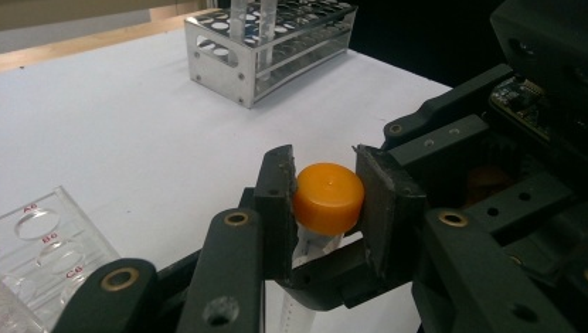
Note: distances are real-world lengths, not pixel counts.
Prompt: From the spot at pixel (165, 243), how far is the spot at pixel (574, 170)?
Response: 8.9 inches

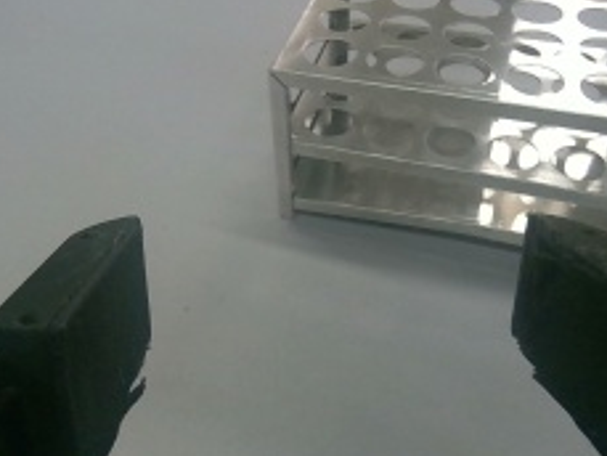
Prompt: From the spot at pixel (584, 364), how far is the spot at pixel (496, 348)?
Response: 5.0 inches

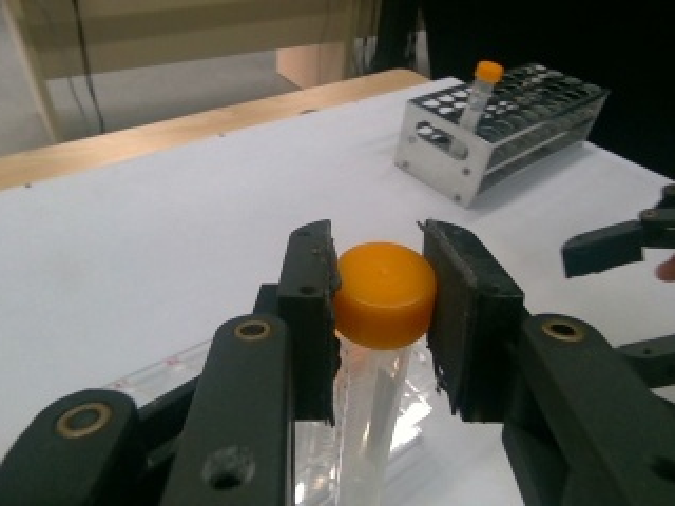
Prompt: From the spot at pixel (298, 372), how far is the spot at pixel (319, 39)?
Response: 74.8 inches

